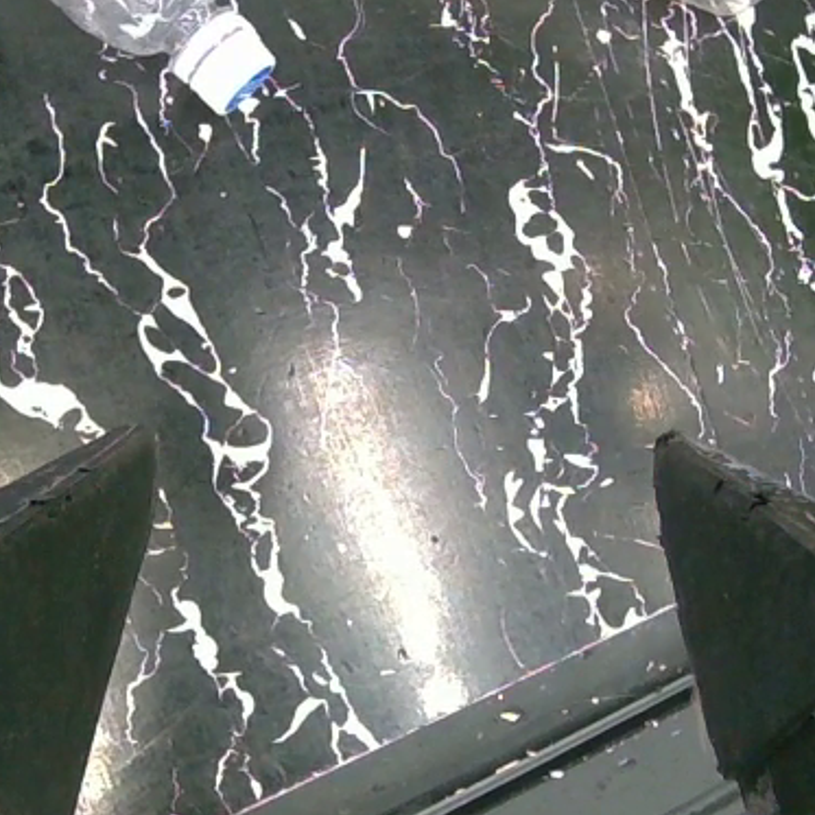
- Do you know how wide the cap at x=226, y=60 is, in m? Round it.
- 0.03 m
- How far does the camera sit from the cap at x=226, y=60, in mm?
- 301 mm
